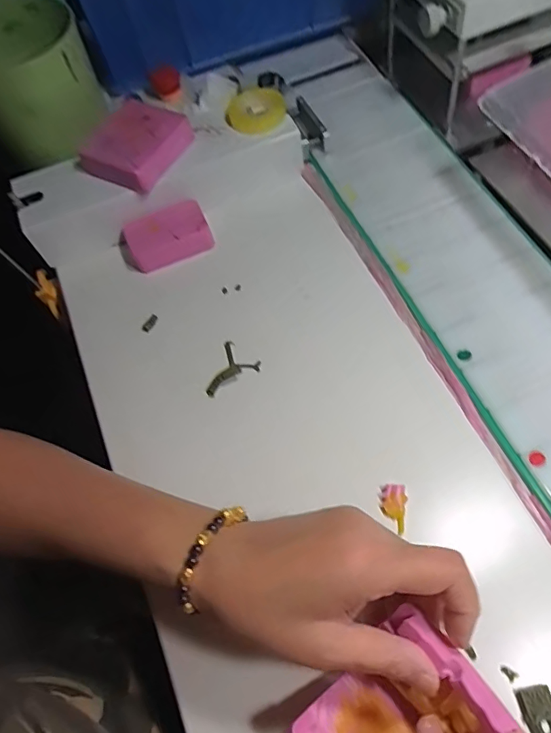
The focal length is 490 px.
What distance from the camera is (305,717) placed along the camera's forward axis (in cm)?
22.9

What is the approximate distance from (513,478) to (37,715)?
0.988 feet

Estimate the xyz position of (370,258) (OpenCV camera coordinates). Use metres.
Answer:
(0.085, -0.091, 0.447)

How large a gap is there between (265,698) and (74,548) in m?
0.14

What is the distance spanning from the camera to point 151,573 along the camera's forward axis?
0.24 m

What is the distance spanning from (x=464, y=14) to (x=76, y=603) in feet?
1.93

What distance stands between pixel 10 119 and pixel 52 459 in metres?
0.34

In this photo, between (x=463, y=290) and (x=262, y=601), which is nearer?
(x=262, y=601)

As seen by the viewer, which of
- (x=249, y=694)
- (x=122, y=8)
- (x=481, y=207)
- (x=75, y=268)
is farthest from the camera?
(x=122, y=8)

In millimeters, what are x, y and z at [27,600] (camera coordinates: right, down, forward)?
(-215, 207, 426)

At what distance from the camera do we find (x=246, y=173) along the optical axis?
48.8 cm

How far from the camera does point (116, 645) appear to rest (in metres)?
0.40

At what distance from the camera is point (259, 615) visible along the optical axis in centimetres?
20.6

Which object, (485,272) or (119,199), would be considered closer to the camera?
(485,272)

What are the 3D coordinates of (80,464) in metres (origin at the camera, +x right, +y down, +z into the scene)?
(-0.118, 0.062, 0.308)

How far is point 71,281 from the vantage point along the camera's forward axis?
0.50 metres

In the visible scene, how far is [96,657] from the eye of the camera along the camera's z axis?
0.39 meters

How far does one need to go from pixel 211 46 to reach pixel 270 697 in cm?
66.6

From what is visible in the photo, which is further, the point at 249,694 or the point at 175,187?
the point at 175,187

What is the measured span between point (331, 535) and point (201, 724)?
0.526 feet

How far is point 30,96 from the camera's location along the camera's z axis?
1.543 feet

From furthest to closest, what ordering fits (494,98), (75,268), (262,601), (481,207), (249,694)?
1. (75,268)
2. (481,207)
3. (494,98)
4. (249,694)
5. (262,601)

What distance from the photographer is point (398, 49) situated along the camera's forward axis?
0.56m
